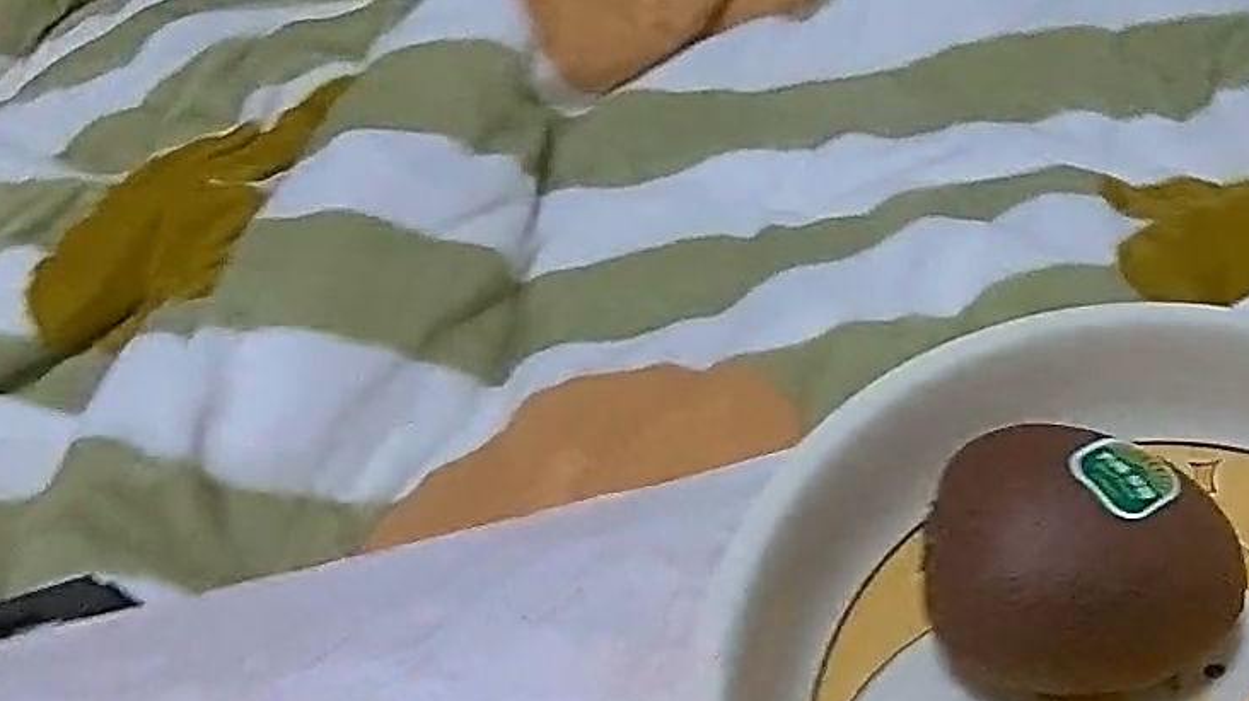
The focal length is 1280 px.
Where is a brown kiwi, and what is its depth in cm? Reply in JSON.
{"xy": [1080, 567], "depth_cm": 22.2}
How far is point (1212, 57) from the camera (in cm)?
70.3
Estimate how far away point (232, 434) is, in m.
0.490
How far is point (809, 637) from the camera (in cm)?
24.5
